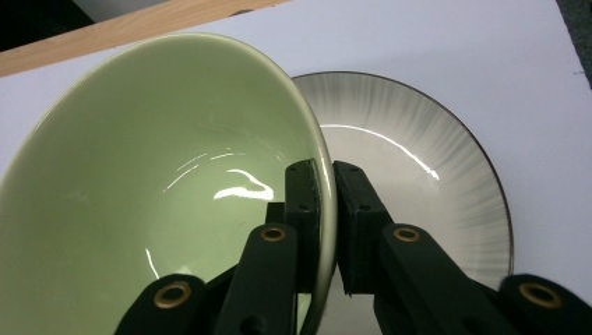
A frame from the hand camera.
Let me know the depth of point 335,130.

Around 0.188 meters.

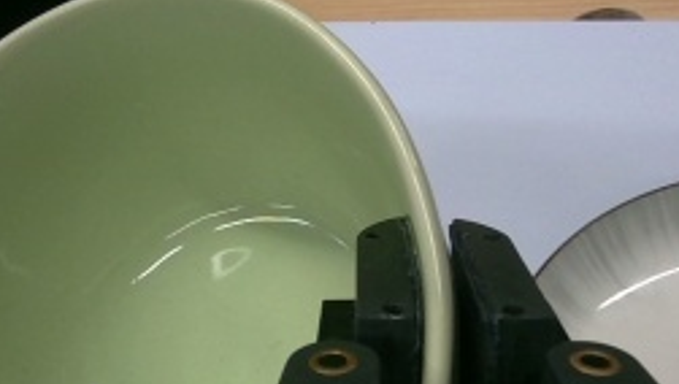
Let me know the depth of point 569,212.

Around 0.260 meters.

